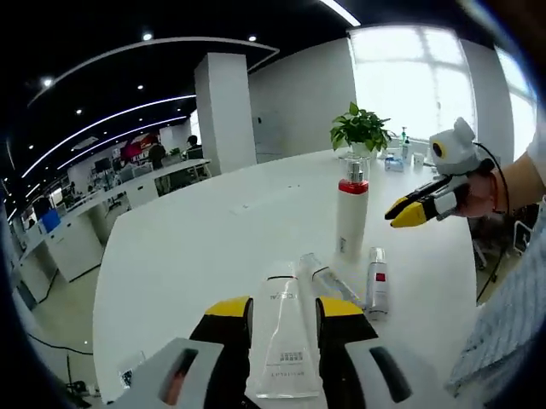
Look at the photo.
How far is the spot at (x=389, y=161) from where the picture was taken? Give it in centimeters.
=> Around 79.2 centimeters.
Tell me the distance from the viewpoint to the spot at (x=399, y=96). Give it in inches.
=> The camera is 56.9 inches from the spot at (x=399, y=96).
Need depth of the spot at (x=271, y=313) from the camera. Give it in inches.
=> Roughly 7.7 inches from the viewpoint.
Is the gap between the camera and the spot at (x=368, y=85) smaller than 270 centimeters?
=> yep
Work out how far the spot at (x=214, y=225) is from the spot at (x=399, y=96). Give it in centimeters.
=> Estimated: 236.8 centimeters.
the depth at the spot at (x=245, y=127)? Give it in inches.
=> Around 98.2 inches.
